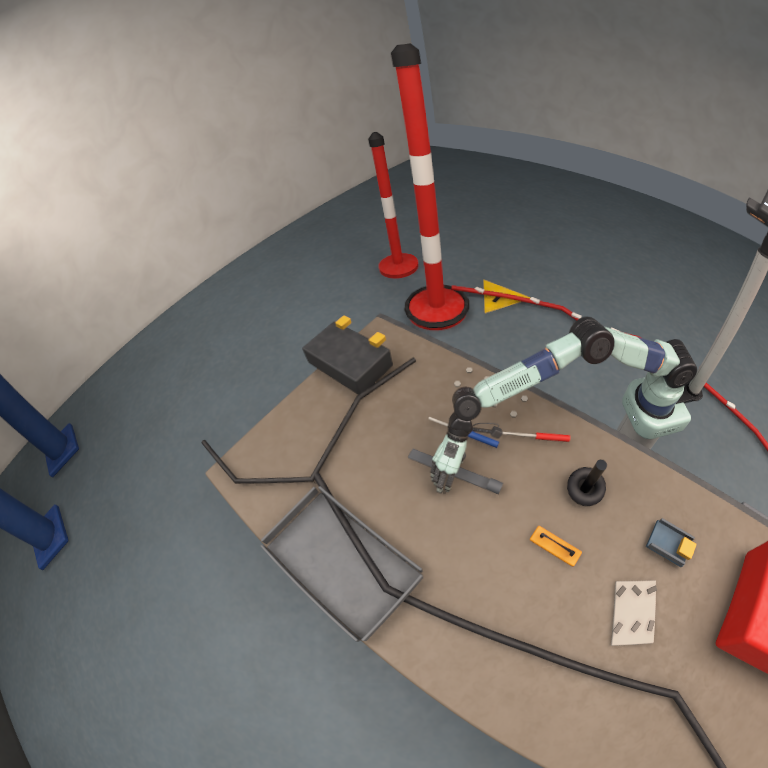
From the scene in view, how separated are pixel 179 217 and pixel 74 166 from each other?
4.031ft

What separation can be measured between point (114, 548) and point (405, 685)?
76.74 inches

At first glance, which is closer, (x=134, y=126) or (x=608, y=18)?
(x=134, y=126)

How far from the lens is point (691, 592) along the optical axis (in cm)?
70.1

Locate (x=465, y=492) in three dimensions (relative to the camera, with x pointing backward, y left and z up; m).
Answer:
(-1.053, -0.235, -0.313)

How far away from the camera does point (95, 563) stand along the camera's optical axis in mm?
1812

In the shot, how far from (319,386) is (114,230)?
294.3 centimetres

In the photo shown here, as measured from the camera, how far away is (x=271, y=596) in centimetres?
163.4

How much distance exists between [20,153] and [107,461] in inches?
105.64

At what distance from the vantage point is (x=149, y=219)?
114.54 inches

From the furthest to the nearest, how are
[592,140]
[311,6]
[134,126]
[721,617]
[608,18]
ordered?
1. [592,140]
2. [608,18]
3. [311,6]
4. [134,126]
5. [721,617]

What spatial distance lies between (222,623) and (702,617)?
2.017m

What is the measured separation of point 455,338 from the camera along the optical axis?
8.298ft

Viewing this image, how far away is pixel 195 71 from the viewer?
2406mm

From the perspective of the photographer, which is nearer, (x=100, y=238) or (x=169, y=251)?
(x=100, y=238)

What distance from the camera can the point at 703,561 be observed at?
0.742 m

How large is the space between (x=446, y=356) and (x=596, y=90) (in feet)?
20.156

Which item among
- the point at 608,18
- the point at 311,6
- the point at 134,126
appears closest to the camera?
the point at 134,126

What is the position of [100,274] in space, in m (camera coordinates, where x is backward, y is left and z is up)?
(-2.766, 2.649, 1.023)

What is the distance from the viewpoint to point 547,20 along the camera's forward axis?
11.893 ft

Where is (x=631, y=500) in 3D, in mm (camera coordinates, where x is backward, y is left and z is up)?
(-923, -730, -344)

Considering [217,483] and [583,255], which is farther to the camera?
[583,255]

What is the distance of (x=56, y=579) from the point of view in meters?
1.735
